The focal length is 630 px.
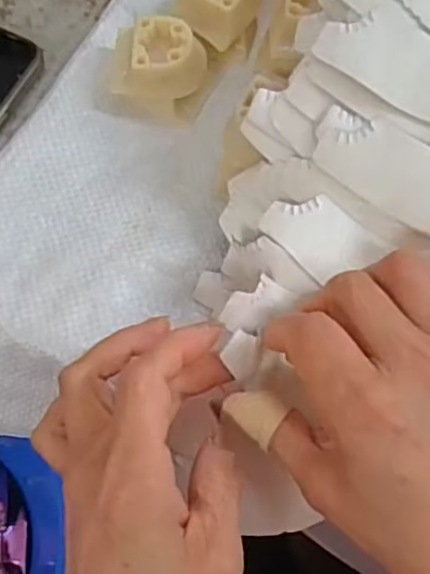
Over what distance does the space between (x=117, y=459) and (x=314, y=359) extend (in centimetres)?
7.4

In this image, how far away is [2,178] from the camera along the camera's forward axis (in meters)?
0.314

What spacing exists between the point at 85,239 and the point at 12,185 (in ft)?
0.150

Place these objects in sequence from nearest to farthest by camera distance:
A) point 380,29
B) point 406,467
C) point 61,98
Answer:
1. point 406,467
2. point 380,29
3. point 61,98

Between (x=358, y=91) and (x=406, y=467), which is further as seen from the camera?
(x=358, y=91)

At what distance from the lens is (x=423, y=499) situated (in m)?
0.201

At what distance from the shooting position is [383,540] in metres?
0.208

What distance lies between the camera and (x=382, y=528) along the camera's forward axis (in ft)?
0.679

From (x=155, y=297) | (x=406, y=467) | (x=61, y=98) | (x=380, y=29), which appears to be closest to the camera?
(x=406, y=467)

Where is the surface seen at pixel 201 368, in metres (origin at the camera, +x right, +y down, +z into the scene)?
(-0.006, 0.032, 0.247)

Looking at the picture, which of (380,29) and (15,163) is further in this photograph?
(15,163)

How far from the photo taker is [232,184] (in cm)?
29.7

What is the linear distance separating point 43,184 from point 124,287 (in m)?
0.070

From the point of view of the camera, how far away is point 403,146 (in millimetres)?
262

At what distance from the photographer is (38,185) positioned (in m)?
0.317

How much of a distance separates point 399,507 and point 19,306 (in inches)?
7.24

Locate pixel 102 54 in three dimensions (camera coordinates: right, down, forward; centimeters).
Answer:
(-6.1, -12.4, 35.1)

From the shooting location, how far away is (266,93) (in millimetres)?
279

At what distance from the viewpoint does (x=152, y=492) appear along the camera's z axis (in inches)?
7.98

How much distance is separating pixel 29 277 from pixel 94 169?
2.64 inches

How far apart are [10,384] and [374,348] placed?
0.174 meters

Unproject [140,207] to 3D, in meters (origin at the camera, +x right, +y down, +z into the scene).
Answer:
(-0.037, -0.039, 0.319)

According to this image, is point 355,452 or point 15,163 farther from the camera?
point 15,163
